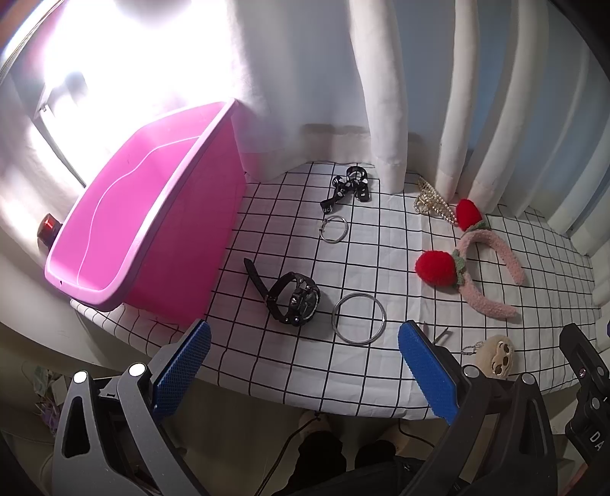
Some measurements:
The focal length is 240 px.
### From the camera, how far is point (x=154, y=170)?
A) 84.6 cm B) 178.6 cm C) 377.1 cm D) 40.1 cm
D) 40.1 cm

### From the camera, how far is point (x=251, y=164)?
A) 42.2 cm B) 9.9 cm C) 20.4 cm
A) 42.2 cm

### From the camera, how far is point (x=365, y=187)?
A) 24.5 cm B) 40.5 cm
B) 40.5 cm

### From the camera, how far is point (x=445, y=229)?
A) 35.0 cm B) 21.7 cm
A) 35.0 cm

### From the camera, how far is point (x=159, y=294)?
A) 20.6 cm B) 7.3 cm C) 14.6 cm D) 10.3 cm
A) 20.6 cm

